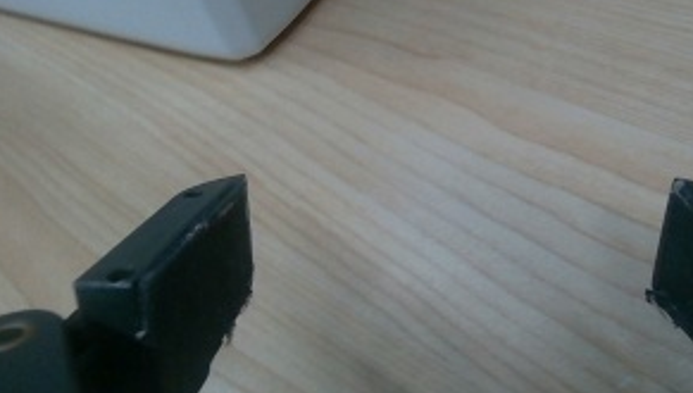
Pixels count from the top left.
Estimate depth: the spot at x=467, y=132.
[A] 9 centimeters [B] 16 centimeters
[B] 16 centimeters
How far off is the spot at x=541, y=189 from whoever took this picture?
[A] 3 centimeters [B] 14 centimeters [C] 7 centimeters
[B] 14 centimeters
Give the depth of the spot at x=122, y=306 relative to the camera.
[A] 26 centimeters [B] 7 centimeters [C] 13 centimeters
[B] 7 centimeters
